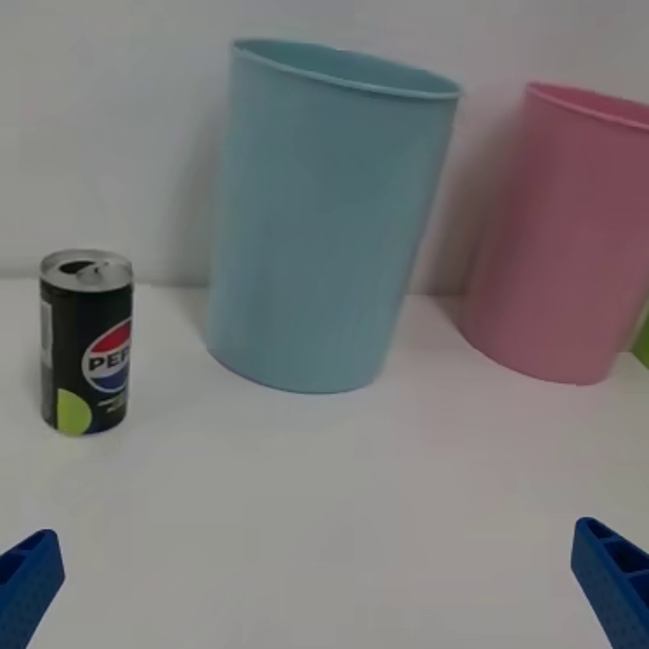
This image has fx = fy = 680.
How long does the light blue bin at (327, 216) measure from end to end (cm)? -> about 26.8cm
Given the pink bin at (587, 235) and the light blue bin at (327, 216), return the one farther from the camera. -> the pink bin
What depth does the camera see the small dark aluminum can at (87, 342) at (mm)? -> about 384mm
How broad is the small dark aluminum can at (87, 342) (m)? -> about 0.050m
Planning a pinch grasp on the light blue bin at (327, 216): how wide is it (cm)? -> about 14.8cm
